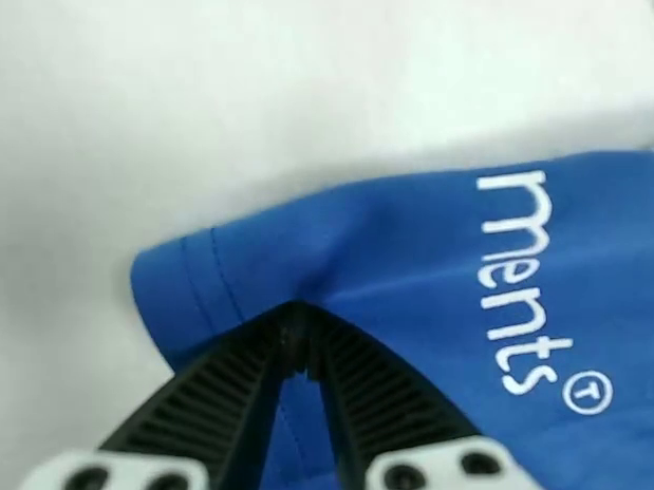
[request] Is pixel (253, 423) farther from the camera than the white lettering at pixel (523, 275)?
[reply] No.
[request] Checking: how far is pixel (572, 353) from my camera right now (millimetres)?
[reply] Approx. 142 mm.
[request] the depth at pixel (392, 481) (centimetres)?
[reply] Approx. 7.4 cm.
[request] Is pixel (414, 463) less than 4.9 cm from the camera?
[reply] No.
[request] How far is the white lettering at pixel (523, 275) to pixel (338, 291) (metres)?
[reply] Approx. 0.052 m.
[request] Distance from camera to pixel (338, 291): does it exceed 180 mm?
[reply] No.
